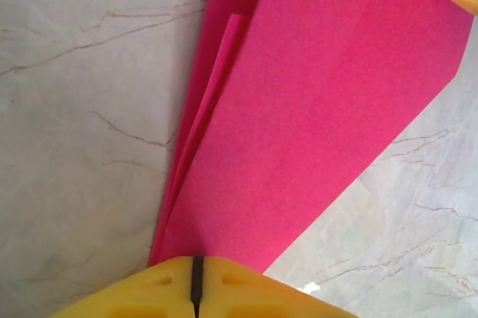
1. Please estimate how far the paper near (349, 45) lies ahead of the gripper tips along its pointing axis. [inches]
For the fingertips to be even with the paper near (349, 45), the arm must advance 1.2 inches.
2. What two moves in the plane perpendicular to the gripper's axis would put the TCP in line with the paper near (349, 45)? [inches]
The in-plane displacement from the gripper axis to the paper near (349, 45) amounts to 1.5 inches right and 1.8 inches up.
